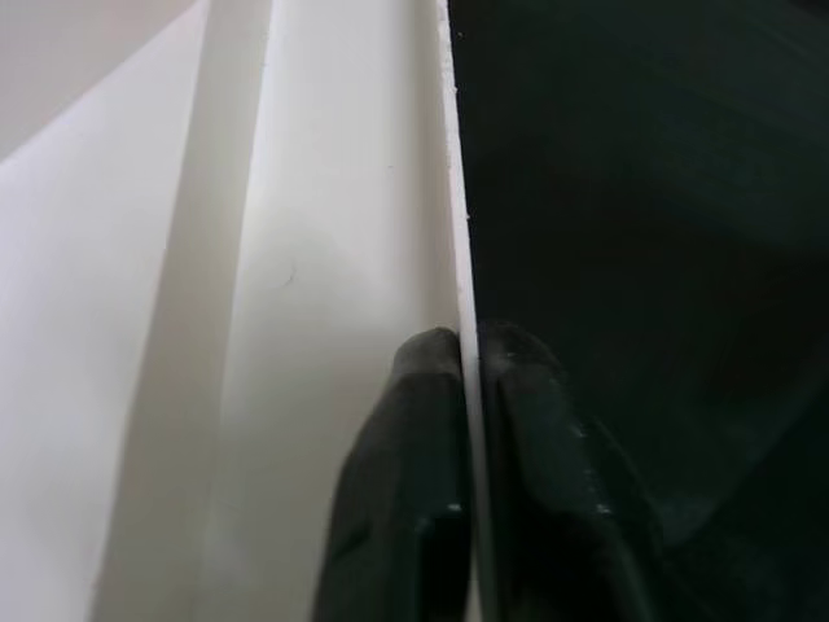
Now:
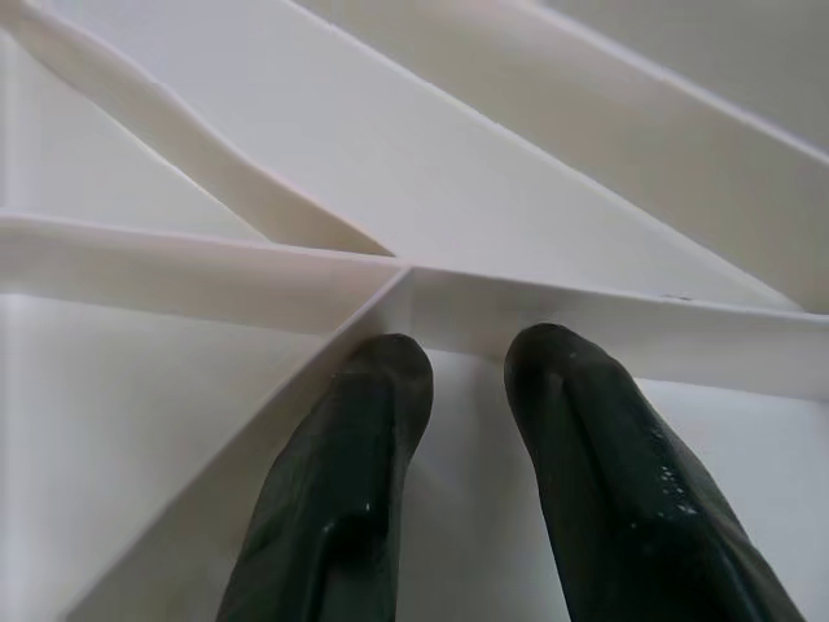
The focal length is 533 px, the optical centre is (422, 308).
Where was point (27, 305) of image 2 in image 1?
out of view
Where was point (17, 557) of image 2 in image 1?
out of view
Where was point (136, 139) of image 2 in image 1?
out of view
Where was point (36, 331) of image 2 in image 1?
out of view
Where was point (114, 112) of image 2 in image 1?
out of view
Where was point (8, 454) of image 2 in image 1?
out of view
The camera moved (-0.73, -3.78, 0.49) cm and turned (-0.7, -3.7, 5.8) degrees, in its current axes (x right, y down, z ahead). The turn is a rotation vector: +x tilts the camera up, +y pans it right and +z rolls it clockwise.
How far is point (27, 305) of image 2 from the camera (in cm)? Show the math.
Same point in image 1: out of view, so can't triangulate
Estimated depth ~ 12.0 cm
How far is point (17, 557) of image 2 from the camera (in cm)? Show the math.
Same point in image 1: out of view, so can't triangulate
Estimated depth ~ 8.8 cm
